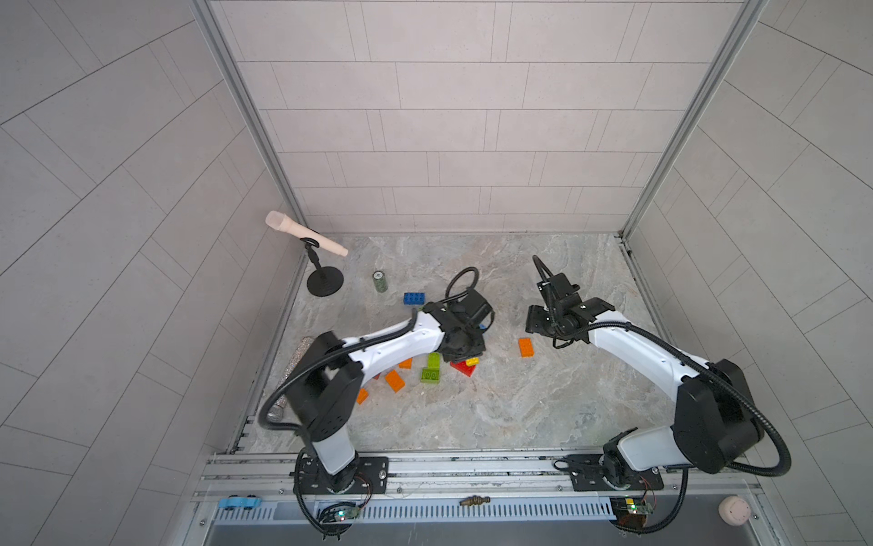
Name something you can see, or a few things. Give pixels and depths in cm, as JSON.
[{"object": "pink round knob", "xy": [732, 509], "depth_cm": 67.2}, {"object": "brass fitting", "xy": [469, 500], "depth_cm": 69.7}, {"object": "green battery cell", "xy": [379, 281], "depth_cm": 101.4}, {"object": "orange lego brick", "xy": [395, 381], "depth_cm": 86.2}, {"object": "blue clip on rail", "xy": [231, 500], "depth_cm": 67.6}, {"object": "black microphone stand", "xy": [325, 280], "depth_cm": 105.9}]
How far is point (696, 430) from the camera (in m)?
0.440
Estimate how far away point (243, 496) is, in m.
0.693
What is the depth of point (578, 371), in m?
0.893
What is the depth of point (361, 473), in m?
0.728
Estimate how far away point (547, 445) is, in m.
0.783
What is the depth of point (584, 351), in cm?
93.0
